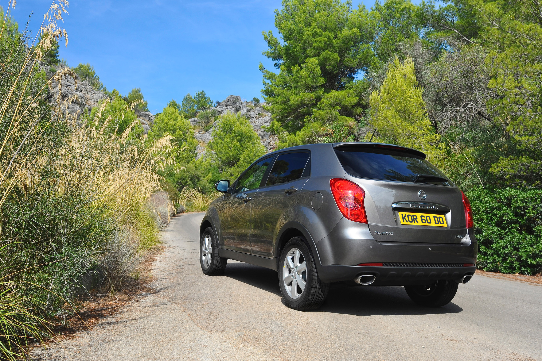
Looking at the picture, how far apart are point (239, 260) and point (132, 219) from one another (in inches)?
184

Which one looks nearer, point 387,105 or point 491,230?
point 491,230

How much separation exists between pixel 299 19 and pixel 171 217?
20.2 m

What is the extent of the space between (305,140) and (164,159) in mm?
20832

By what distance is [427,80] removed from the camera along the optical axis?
21.1 meters

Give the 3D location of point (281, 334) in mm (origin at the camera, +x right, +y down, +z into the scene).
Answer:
(92, 1416, 3986)

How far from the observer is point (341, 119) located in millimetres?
31496

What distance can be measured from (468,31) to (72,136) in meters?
21.6

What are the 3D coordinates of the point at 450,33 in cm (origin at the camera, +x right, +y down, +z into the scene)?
(962, -788, 2305)

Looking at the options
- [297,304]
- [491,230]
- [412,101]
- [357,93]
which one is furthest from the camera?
[357,93]

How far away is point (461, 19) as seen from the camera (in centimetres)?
2272

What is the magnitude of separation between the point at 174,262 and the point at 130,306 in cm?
358

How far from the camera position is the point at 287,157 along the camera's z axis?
5870 mm

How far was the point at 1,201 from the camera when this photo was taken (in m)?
3.48

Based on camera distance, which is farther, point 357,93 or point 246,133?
point 246,133

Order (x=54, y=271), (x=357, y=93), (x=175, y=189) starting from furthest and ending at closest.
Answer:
1. (x=357, y=93)
2. (x=175, y=189)
3. (x=54, y=271)

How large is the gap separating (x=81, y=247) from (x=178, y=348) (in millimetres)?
1521

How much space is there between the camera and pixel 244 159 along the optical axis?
138 ft

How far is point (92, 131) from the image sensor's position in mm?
7347

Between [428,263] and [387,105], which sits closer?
[428,263]

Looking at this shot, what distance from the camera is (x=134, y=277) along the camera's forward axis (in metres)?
6.52

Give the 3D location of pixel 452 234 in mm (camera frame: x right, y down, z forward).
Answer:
(1946, 576, 4663)

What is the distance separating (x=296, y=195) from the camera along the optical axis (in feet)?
16.5
